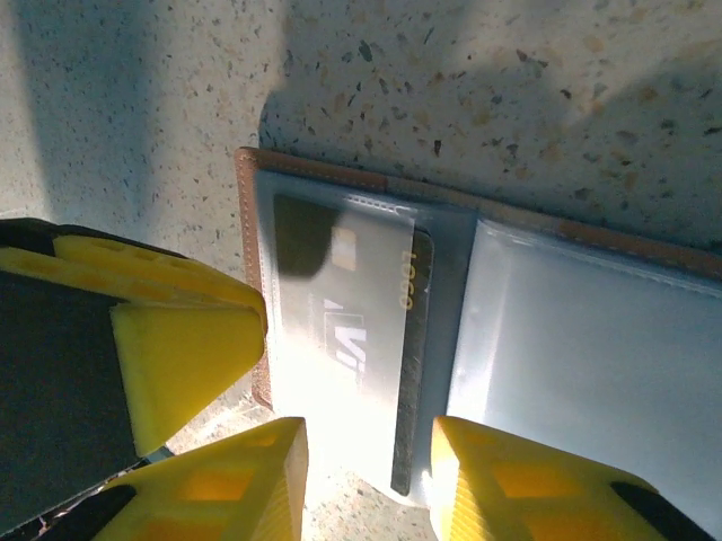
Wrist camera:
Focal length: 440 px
Input: What's the camera depth reading for the spot at pixel (353, 113) in mm?
Output: 114mm.
Input: What's the depth to the spot at pixel (210, 247) in mm?
Output: 181mm.
Input: What depth would a depth sensor at the camera report for the spot at pixel (645, 248) in mm?
Output: 80mm.
Input: distance from the spot at pixel (612, 286) to the spot at pixel (182, 26) in mm?
Output: 151mm.
Input: Looking at this photo, what's the depth of the spot at pixel (182, 26) in mm?
Output: 146mm.
